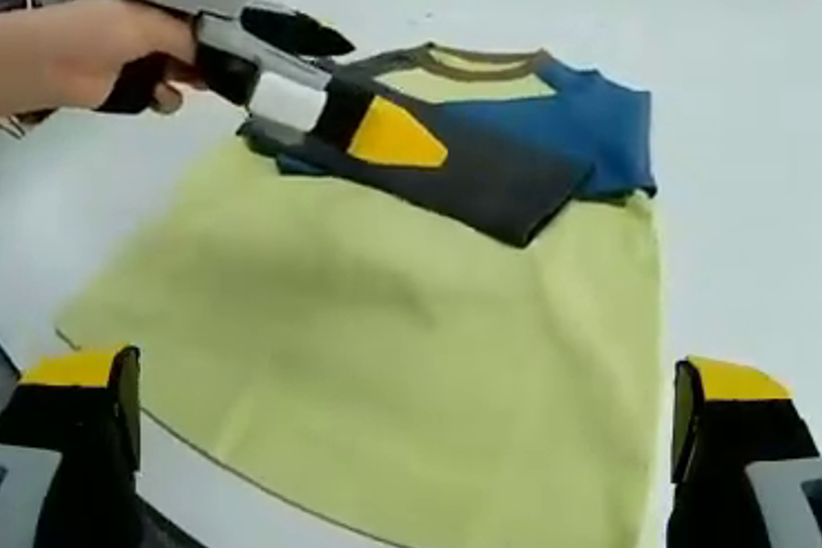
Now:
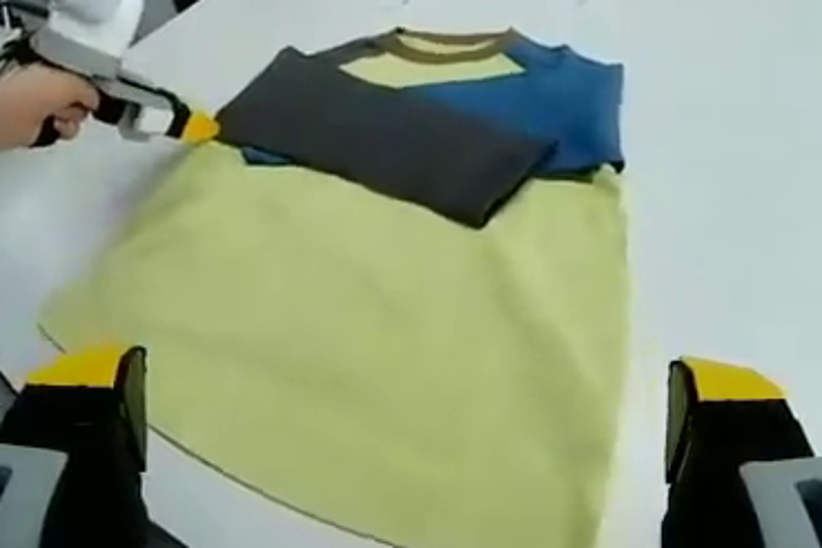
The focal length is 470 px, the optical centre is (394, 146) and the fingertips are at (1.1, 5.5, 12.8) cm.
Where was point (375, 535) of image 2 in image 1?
[410, 544]
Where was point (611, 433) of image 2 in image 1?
[648, 452]
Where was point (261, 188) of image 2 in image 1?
[294, 197]
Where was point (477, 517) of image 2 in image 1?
[515, 528]
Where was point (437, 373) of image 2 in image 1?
[476, 387]
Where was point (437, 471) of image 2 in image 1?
[475, 483]
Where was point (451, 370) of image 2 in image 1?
[490, 385]
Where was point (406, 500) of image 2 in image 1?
[443, 510]
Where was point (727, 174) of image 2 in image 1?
[752, 205]
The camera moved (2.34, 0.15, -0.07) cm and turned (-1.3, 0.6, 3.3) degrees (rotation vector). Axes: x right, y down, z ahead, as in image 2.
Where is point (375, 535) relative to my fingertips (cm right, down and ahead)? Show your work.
Match in image 1: (410, 544)
Lens distortion: too large to triangulate
Depth by eye: about 14.4 cm
Right of the camera: about -0.8 cm
Down from the camera: about 16.0 cm
From the fingertips = (right, down, depth) - fingertips = (-0.8, 16.0, 14.4) - (1.1, 5.5, 12.8) = (-1.9, 10.5, 1.6) cm
Between the fingers? no
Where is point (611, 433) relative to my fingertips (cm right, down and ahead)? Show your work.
Match in image 1: (648, 452)
Lens distortion: too large to triangulate
Depth by eye: about 16.0 cm
Right of the camera: about 9.4 cm
Down from the camera: about 12.4 cm
From the fingertips = (right, down, depth) - fingertips = (9.4, 12.4, 16.0) - (1.1, 5.5, 12.8) = (8.3, 6.9, 3.2) cm
Between the fingers? no
